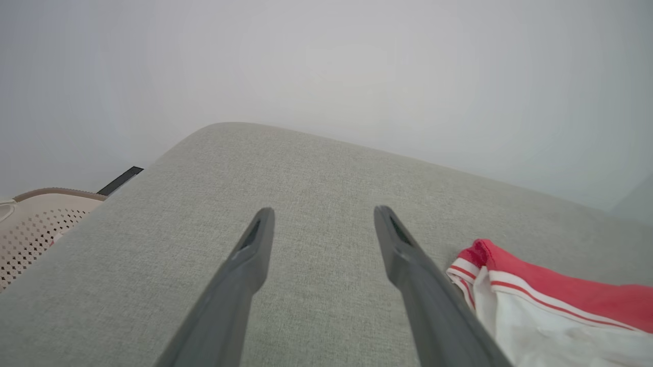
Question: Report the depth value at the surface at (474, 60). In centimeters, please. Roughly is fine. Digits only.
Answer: 45

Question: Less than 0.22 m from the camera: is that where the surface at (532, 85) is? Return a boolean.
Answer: False

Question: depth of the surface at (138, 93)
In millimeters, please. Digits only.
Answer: 557

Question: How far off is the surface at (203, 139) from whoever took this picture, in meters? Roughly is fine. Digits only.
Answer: 0.36

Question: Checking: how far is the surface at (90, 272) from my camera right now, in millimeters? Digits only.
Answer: 191

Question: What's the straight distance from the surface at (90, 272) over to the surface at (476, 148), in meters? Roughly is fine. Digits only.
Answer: 0.65

